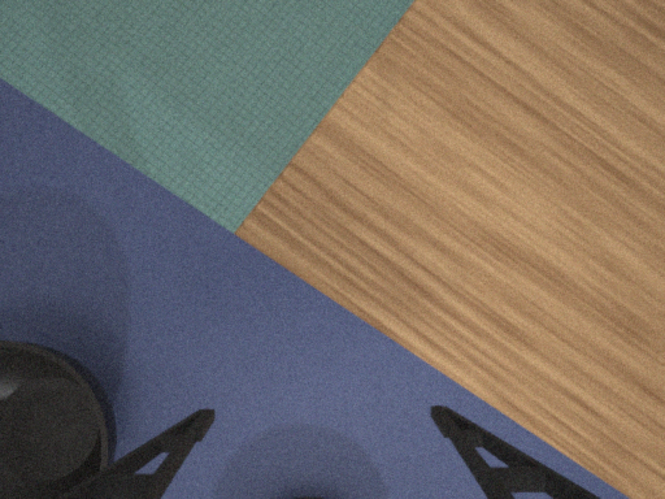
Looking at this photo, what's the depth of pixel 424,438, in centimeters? 23.8 cm.
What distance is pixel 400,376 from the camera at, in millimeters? 241 mm.
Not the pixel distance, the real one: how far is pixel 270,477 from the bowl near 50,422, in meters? 0.132 m.
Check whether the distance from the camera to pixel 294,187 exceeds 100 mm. Yes.
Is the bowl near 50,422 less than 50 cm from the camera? Yes.
